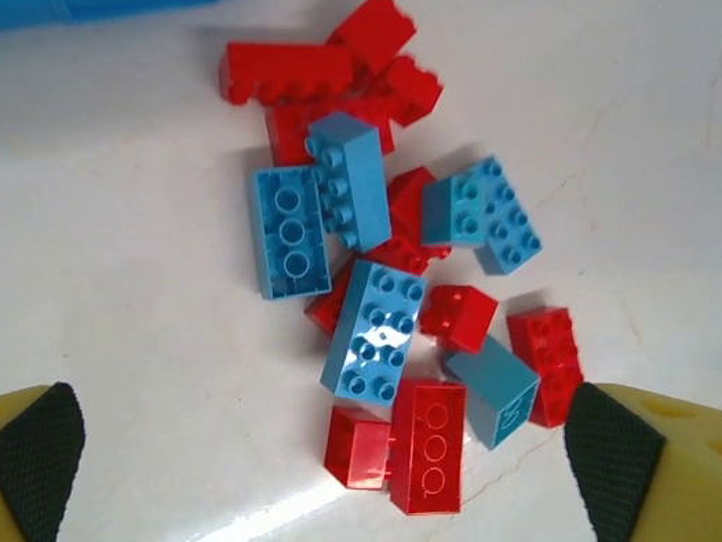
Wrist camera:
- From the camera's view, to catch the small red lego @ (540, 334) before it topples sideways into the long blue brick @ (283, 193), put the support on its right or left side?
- Left.
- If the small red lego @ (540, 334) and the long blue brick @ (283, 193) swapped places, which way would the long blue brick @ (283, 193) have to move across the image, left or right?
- Right.
